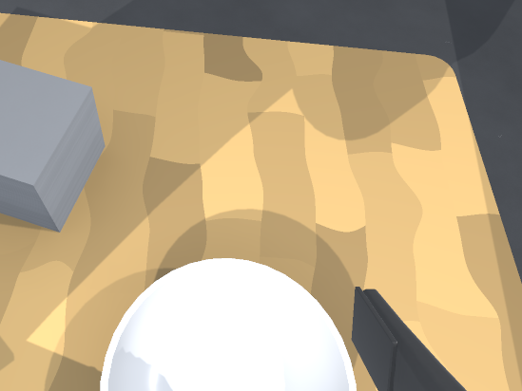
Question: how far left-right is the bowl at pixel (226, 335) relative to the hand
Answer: 1.9 centimeters right

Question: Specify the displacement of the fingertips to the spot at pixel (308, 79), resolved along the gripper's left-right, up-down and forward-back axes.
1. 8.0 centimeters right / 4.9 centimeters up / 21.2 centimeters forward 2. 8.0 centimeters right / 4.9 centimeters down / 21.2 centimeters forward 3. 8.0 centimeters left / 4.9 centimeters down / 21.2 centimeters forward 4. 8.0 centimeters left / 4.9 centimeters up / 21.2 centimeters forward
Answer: 1.

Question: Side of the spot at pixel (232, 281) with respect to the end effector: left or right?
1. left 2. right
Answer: 2.

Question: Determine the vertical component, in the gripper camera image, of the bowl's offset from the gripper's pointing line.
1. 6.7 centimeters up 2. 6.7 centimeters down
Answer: 2.

